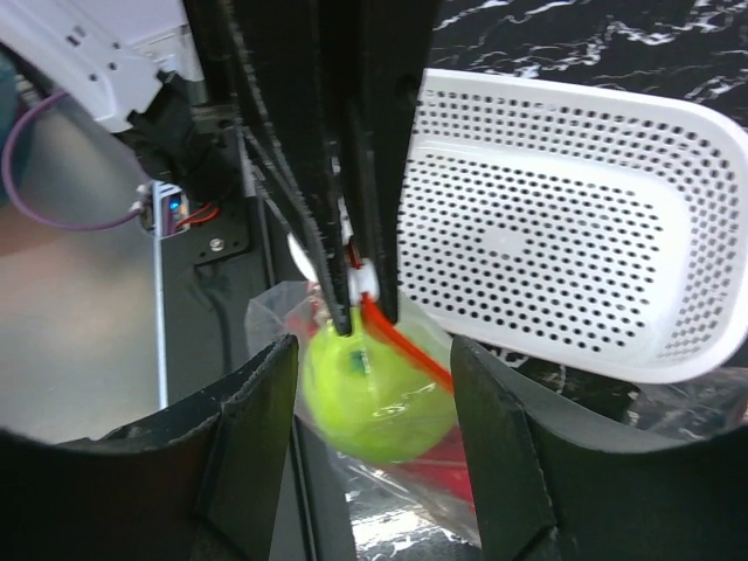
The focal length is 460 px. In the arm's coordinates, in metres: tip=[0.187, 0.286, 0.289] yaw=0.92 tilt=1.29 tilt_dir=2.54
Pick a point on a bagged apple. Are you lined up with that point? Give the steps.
Bagged apple: at (362, 392)
Where the gripper would land, going straight down: (385, 362)
Offset right in the image ≈ -0.010 m
Offset up in the image ≈ -0.008 m
Image right, in the arm's axes = (cos(yaw), sin(yaw)) = (cos(0.92), sin(0.92)) = (0.606, 0.796)
Image up, in the arm's axes = (-sin(yaw), cos(yaw)) = (-0.796, 0.606)
Move = offset right × image right + offset up × image up = -0.010 × (0.606, 0.796) + (-0.008) × (-0.796, 0.606) = (0.000, -0.013) m
Goal = tip + move = (0.187, 0.286) + (0.000, -0.013) = (0.187, 0.273) m
Length of the move = √(0.000² + (-0.013)²) = 0.013 m
Lined up (within 0.02 m)? 0.013 < 0.02, so yes
